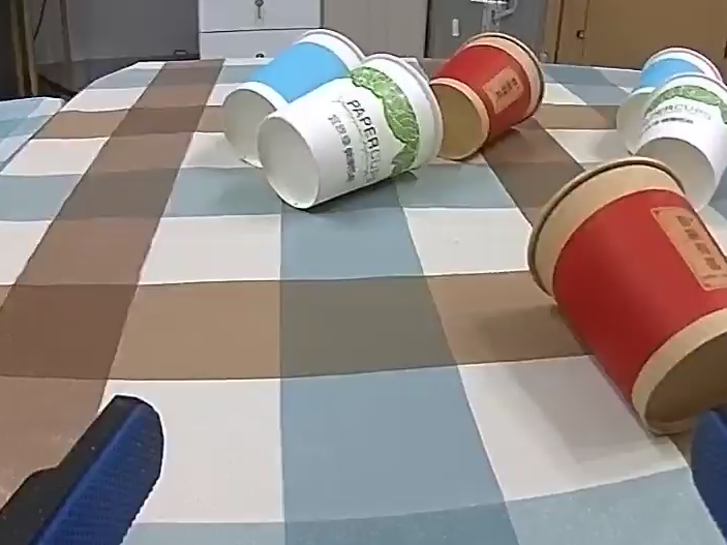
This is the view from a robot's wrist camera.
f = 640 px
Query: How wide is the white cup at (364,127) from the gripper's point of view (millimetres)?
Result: roughly 59 millimetres
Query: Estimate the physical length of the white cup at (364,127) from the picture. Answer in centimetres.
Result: roughly 10.5 centimetres
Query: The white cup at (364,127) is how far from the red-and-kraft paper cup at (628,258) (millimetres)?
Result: roughly 170 millimetres
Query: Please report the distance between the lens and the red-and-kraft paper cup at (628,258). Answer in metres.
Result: roughly 0.209 metres
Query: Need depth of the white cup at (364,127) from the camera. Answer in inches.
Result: roughly 13.0 inches
